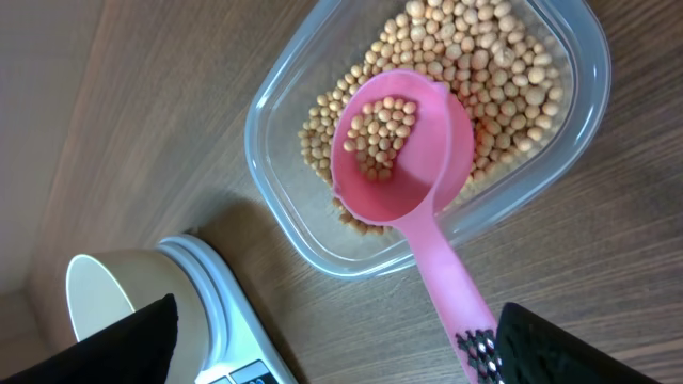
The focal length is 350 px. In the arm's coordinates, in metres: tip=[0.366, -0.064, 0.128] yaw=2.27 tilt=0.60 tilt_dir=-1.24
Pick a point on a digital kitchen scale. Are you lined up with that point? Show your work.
Digital kitchen scale: pixel (242, 362)
Where the gripper would land if lowered vertically: (415, 248)
Gap right in the image ≈ -0.191 m
Gap up in the image ≈ -0.183 m
Image right, in the arm's axes = (cos(yaw), sin(yaw)) = (cos(2.27), sin(2.27)) = (-0.644, 0.765)
Image up, in the arm's axes = (-sin(yaw), cos(yaw)) = (-0.765, -0.644)
Move = gap right × image right + gap up × image up = -0.191 × (-0.644, 0.765) + (-0.183) × (-0.765, -0.644) = (0.263, -0.028) m
New position = tip + move = (0.366, -0.064) + (0.263, -0.028) = (0.629, -0.092) m
Length of the move = √(0.263² + (-0.028)²) = 0.264 m
Lined up (within 0.02 m)? 0.264 ≥ 0.02, so no
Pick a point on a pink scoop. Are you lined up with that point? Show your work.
Pink scoop: pixel (399, 203)
Where the gripper would land if lowered vertically: (415, 248)
Gap right in the image ≈ -0.023 m
Gap up in the image ≈ 0.009 m
Image right, in the arm's axes = (cos(yaw), sin(yaw)) = (cos(2.27), sin(2.27)) = (-0.644, 0.765)
Image up, in the arm's axes = (-sin(yaw), cos(yaw)) = (-0.765, -0.644)
Move = gap right × image right + gap up × image up = -0.023 × (-0.644, 0.765) + 0.009 × (-0.765, -0.644) = (0.008, -0.023) m
New position = tip + move = (0.366, -0.064) + (0.008, -0.023) = (0.374, -0.087) m
Length of the move = √(0.008² + (-0.023)²) = 0.024 m
Lined up (within 0.02 m)? 0.024 ≥ 0.02, so no
